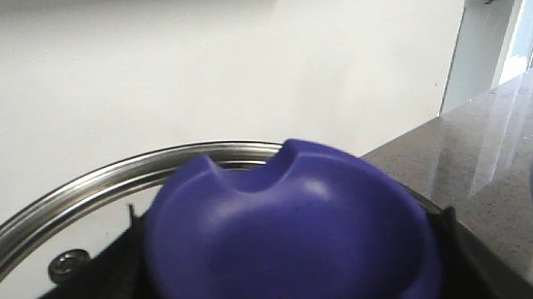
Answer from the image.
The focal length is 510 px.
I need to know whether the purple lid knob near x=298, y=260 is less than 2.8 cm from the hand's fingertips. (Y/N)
Y
